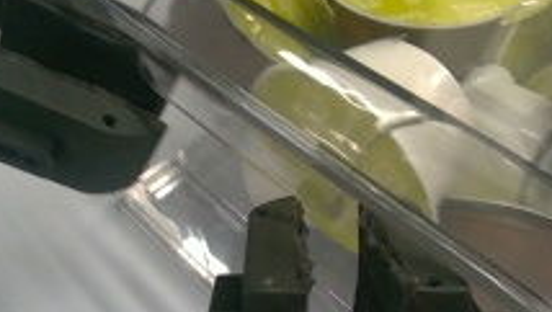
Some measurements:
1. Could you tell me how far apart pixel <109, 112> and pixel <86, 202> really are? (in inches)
About 5 inches.
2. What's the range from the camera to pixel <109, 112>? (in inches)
Estimated at 4 inches.
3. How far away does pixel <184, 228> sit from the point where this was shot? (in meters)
It's 0.21 meters away.
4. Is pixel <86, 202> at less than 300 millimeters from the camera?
yes
